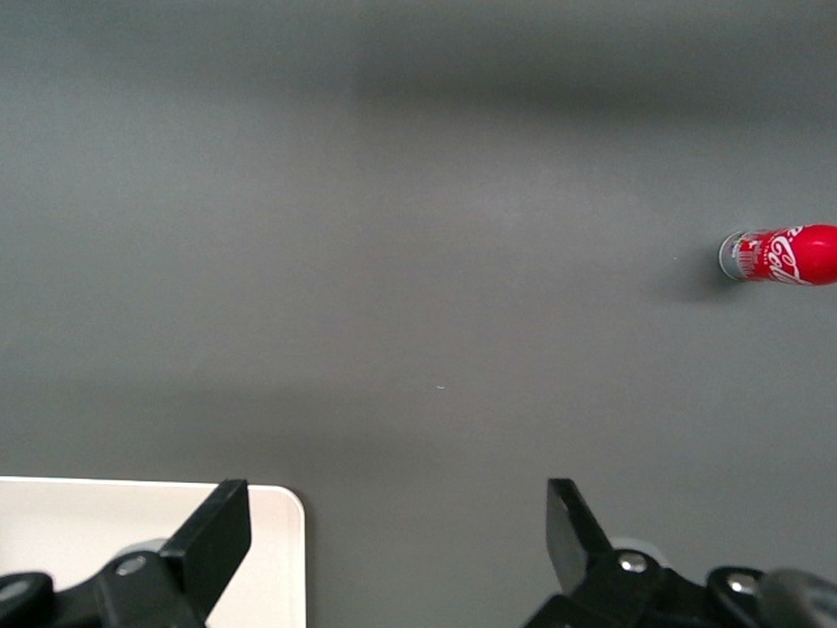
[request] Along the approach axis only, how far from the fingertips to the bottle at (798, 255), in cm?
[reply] 26.7 cm
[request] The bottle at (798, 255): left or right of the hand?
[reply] right
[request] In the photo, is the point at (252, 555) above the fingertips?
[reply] no
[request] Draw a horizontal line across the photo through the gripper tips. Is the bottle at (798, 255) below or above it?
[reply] above
